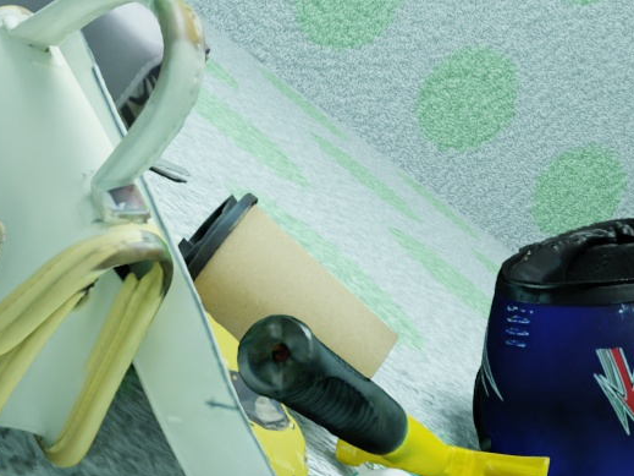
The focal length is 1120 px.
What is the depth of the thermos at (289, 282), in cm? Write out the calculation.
Edges: (208, 216), (372, 377)
Physical span across the view ≈ 14.0 cm
Span in pixels = √((372 - 208)² + (377 - 216)²) = 230 px
Distance from the camera = focal length × physical span / span in pixels = 1120 × 14.0 / 230 = 68.2 cm
